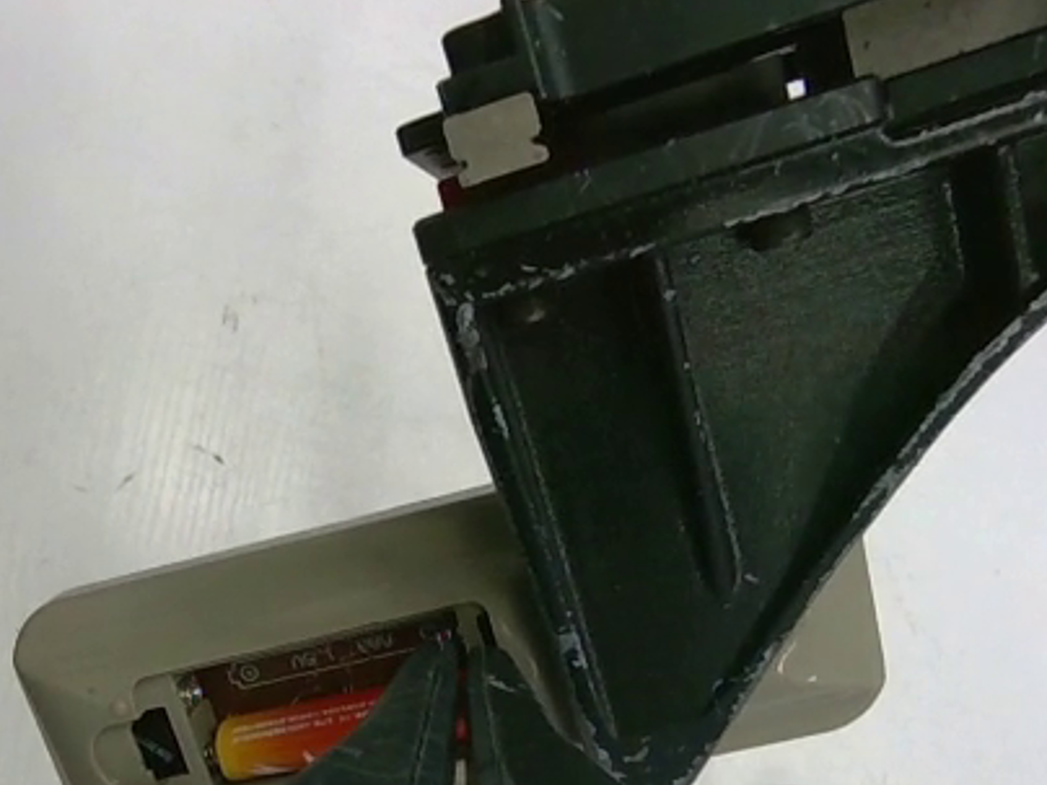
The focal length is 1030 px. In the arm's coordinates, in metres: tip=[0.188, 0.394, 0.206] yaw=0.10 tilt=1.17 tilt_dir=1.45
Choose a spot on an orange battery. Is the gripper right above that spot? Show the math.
Orange battery: at (304, 734)
Going straight down, the gripper lands at: (456, 674)
Error right in the image ≈ -0.018 m
Error up in the image ≈ -0.008 m
Image right, in the arm's axes = (cos(yaw), sin(yaw)) = (cos(0.10), sin(0.10)) = (0.995, 0.100)
Image up, in the arm's axes = (-sin(yaw), cos(yaw)) = (-0.100, 0.995)
Move = error right × image right + error up × image up = -0.018 × (0.995, 0.100) + (-0.008) × (-0.100, 0.995) = (-0.017, -0.010) m
Target = tip + move = (0.188, 0.394) + (-0.017, -0.010) = (0.171, 0.384) m
Distance to move = √((-0.017)² + (-0.010)²) = 0.01972 m
Lined up (within 0.02 m)? 0.01972 < 0.02, so yes
